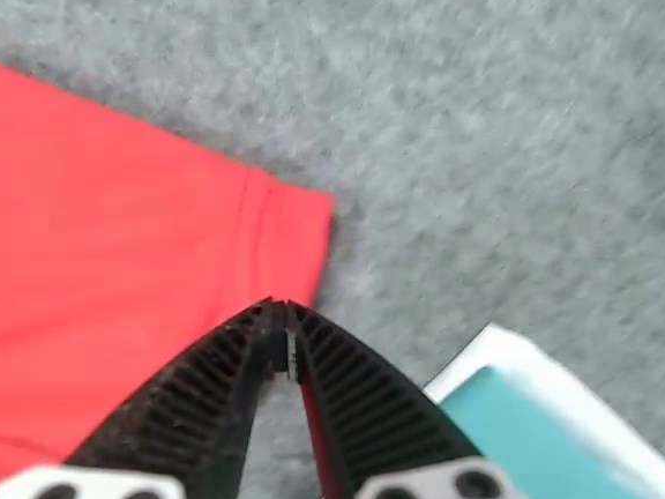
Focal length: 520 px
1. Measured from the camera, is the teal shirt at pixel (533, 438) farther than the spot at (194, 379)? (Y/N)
Y
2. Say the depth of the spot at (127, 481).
approximately 0.074 m
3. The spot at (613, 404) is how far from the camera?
approximately 0.200 m
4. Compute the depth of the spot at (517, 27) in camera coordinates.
approximately 0.156 m
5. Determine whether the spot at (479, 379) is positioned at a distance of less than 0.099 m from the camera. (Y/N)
N
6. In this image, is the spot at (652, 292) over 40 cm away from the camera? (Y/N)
N
